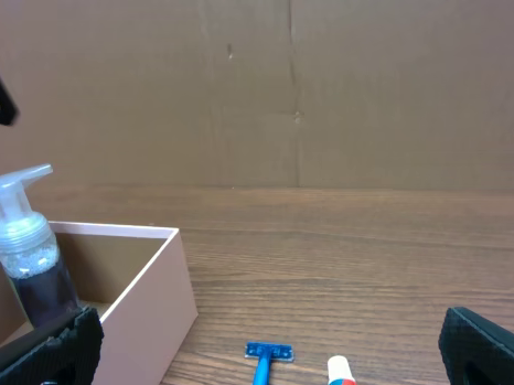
Vertical direction from the tool axis to the blue razor in wrist view:
down
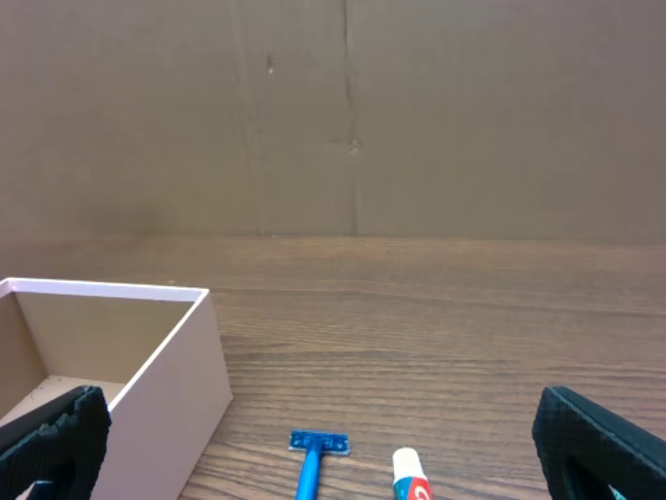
Vertical direction from the tool axis to the blue razor in wrist view:
down
